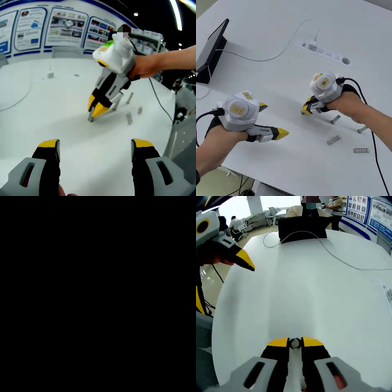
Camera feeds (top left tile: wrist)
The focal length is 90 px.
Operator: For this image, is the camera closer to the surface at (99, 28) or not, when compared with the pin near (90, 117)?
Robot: no
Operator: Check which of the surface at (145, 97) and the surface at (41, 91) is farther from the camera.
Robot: the surface at (145, 97)
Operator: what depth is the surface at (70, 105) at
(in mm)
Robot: 289 millimeters
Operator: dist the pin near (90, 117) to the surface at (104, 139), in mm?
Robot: 75 millimeters
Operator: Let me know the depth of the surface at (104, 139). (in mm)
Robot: 212 millimeters
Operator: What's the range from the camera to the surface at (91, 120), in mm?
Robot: 254 millimeters
